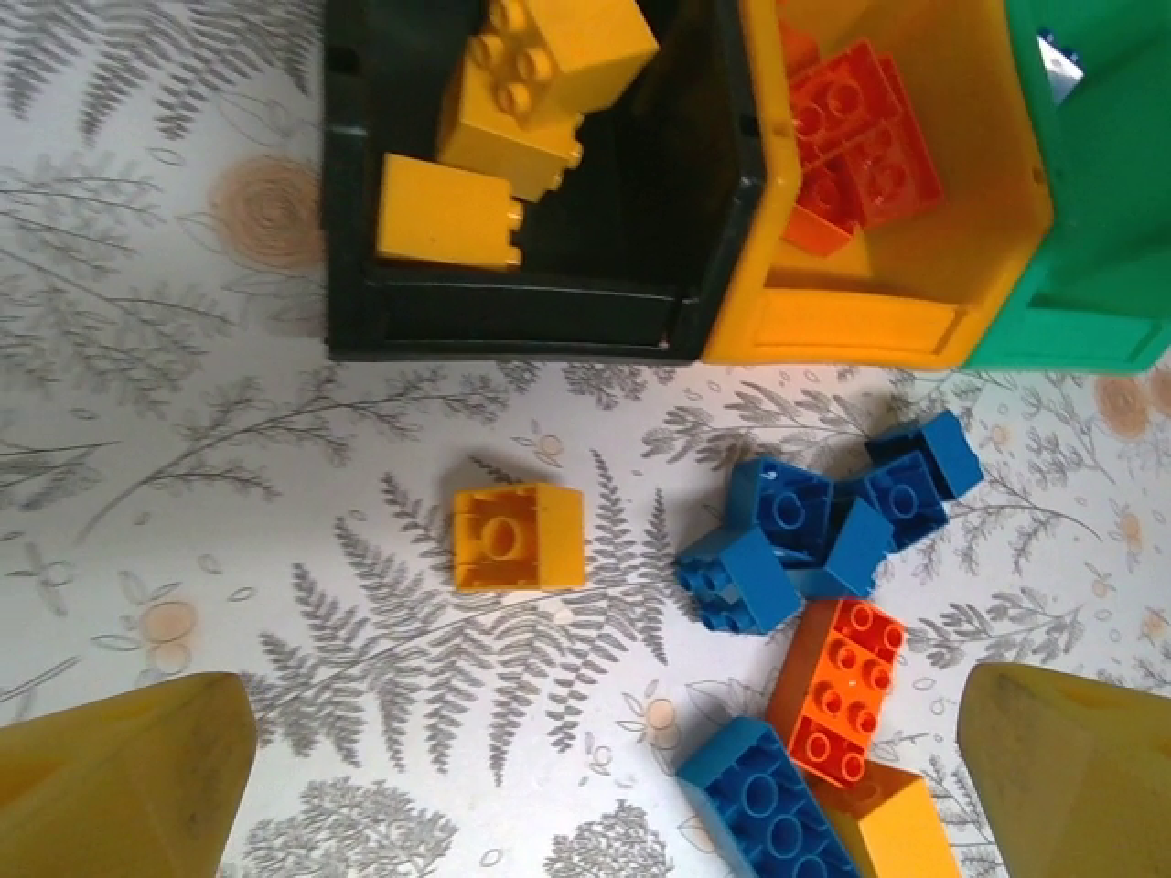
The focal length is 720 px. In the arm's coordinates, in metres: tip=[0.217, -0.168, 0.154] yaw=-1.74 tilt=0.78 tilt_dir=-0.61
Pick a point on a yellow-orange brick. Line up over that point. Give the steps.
Yellow-orange brick: pixel (906, 833)
Spot straight below the gripper: (426, 653)
Gap right in the image ~ 0.155 m
Gap up in the image ~ -0.062 m
Image right, in the arm's axes = (cos(yaw), sin(yaw)) = (cos(-1.74), sin(-1.74)) = (-0.168, -0.986)
Image up, in the arm's axes = (-sin(yaw), cos(yaw)) = (0.986, -0.168)
Move = gap right * image right + gap up * image up = 0.155 * (-0.168, -0.986) + (-0.062) * (0.986, -0.168) = (-0.087, -0.142) m
Target = tip + move = (0.217, -0.168) + (-0.087, -0.142) = (0.130, -0.310) m
Distance to move = sqrt((-0.087)**2 + (-0.142)**2) = 0.167 m
Lined up to begin with (within 0.02 m)? 0.167 >= 0.02, so no
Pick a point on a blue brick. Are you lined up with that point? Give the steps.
Blue brick: pixel (769, 805)
Spot straight below the gripper: (426, 653)
Gap right in the image ~ 0.108 m
Gap up in the image ~ -0.051 m
Image right, in the arm's axes = (cos(yaw), sin(yaw)) = (cos(-1.74), sin(-1.74)) = (-0.168, -0.986)
Image up, in the arm's axes = (-sin(yaw), cos(yaw)) = (0.986, -0.168)
Move = gap right * image right + gap up * image up = 0.108 * (-0.168, -0.986) + (-0.051) * (0.986, -0.168) = (-0.068, -0.098) m
Target = tip + move = (0.217, -0.168) + (-0.068, -0.098) = (0.149, -0.266) m
Distance to move = sqrt((-0.068)**2 + (-0.098)**2) = 0.119 m
Lined up (within 0.02 m)? 0.119 >= 0.02, so no
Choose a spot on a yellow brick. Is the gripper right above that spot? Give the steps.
Yellow brick: pixel (518, 536)
Spot straight below the gripper: (426, 653)
Gap right in the image ~ 0.023 m
Gap up in the image ~ 0.034 m
Image right, in the arm's axes = (cos(yaw), sin(yaw)) = (cos(-1.74), sin(-1.74)) = (-0.168, -0.986)
Image up, in the arm's axes = (-sin(yaw), cos(yaw)) = (0.986, -0.168)
Move = gap right * image right + gap up * image up = 0.023 * (-0.168, -0.986) + 0.034 * (0.986, -0.168) = (0.030, -0.028) m
Target = tip + move = (0.217, -0.168) + (0.030, -0.028) = (0.247, -0.196) m
Distance to move = sqrt(0.030**2 + (-0.028)**2) = 0.041 m
Lined up (within 0.02 m)? 0.041 >= 0.02, so no
